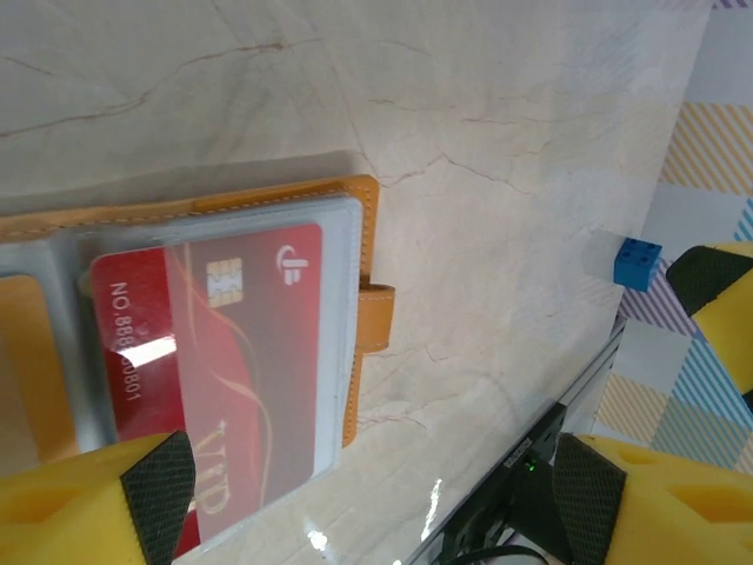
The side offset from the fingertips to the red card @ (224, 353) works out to 0.036 metres to the left.
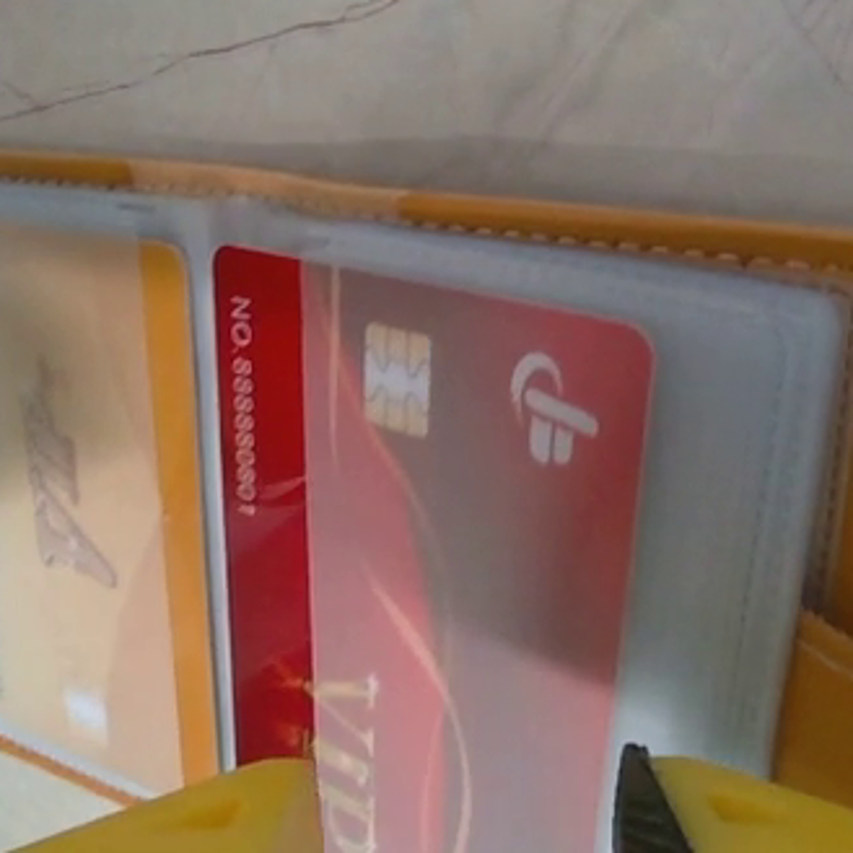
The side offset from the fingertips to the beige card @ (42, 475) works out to 0.061 metres to the left.
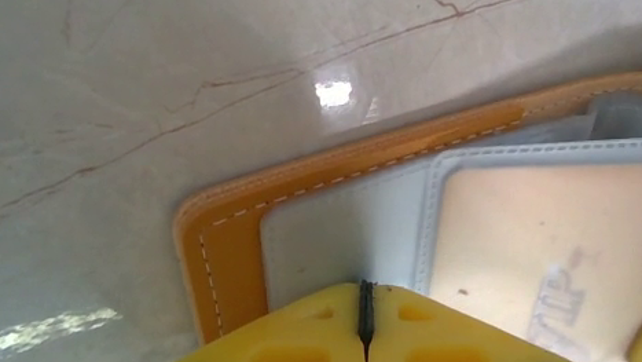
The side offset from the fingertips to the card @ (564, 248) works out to 0.037 metres to the right.
